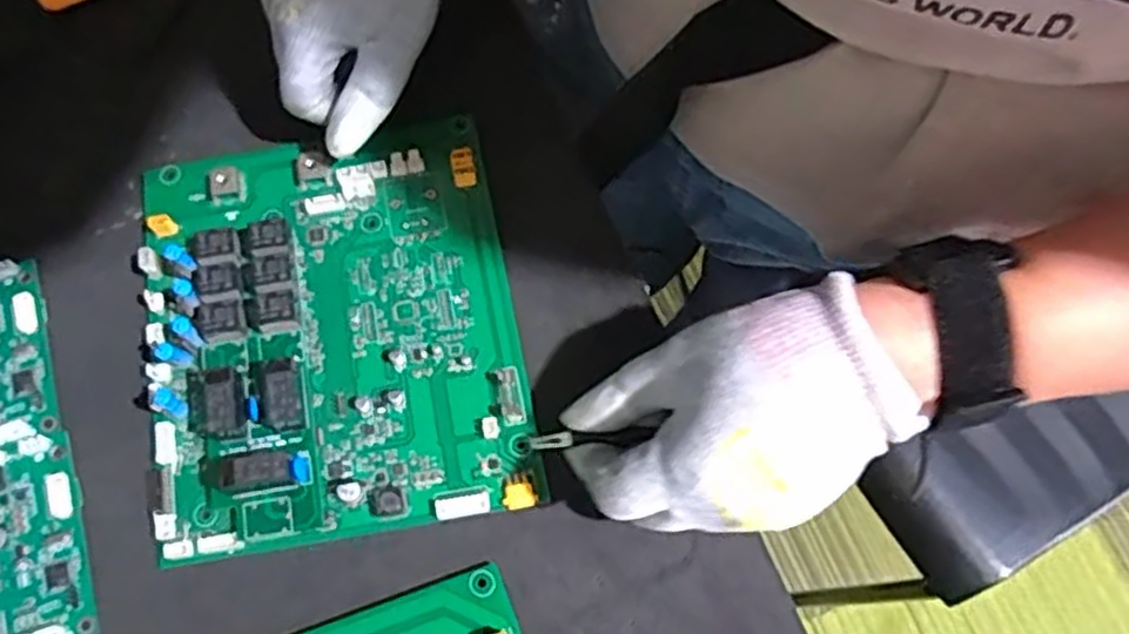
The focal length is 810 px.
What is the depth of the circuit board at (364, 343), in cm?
37.7
